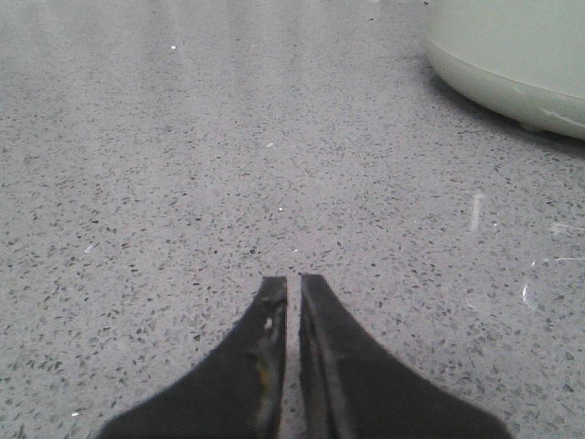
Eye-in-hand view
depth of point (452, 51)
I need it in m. 0.295 metres or so.
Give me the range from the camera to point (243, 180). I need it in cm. It's about 24.0 centimetres away.
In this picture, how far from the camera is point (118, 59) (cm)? Somewhere near 38.6 centimetres.
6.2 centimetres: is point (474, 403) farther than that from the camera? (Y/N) Y
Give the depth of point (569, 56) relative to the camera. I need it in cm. Approximately 23.8 centimetres.
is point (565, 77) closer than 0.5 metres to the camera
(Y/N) Y
